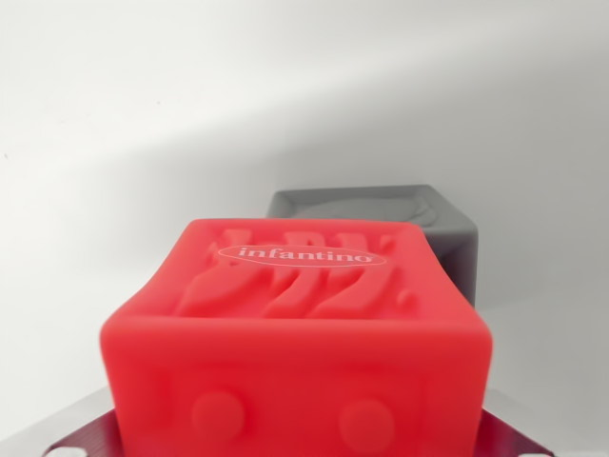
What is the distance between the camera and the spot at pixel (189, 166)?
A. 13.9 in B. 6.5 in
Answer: B
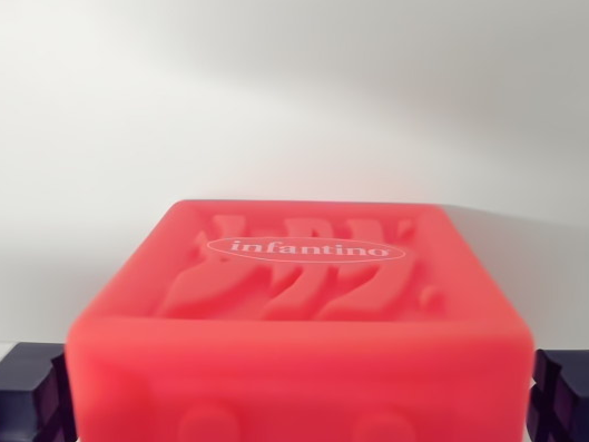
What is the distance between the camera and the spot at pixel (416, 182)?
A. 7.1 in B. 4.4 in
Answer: B
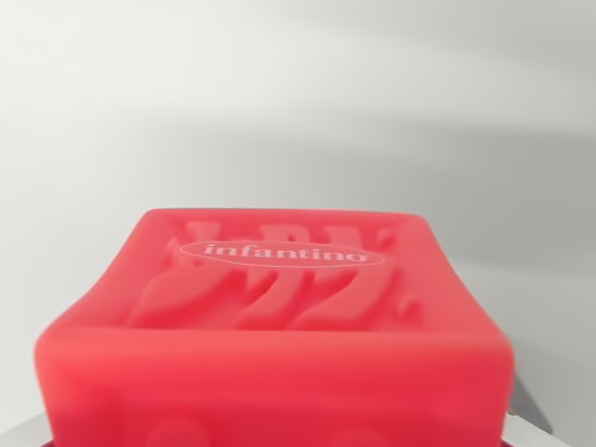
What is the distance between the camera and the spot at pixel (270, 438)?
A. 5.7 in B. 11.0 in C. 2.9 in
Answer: C
